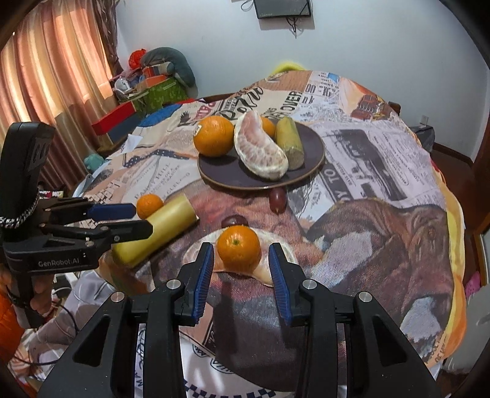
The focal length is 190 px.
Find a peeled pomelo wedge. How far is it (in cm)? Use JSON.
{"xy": [261, 155], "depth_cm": 23.1}
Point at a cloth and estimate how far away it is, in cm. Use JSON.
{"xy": [375, 223], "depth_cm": 16.6}
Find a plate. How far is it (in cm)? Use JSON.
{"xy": [227, 171], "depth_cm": 26.7}
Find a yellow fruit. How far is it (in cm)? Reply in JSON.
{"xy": [213, 134], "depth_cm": 25.6}
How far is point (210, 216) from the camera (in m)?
0.212
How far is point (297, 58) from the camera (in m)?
1.084
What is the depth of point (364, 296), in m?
0.062
